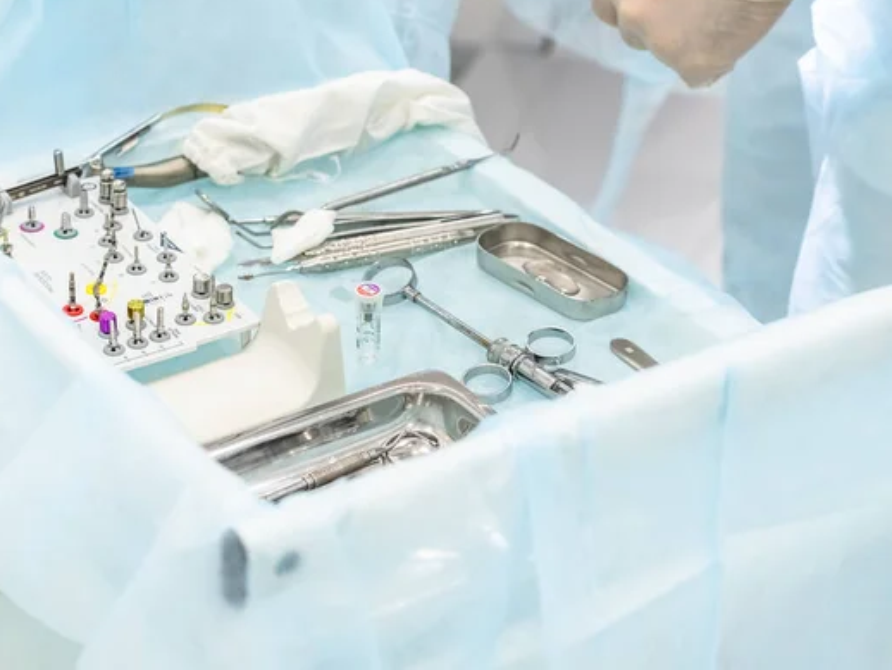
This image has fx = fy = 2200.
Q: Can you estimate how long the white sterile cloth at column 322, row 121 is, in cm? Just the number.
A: 18.4
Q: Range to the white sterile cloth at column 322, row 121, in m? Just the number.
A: 1.424
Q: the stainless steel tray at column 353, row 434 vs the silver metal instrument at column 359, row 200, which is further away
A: silver metal instrument
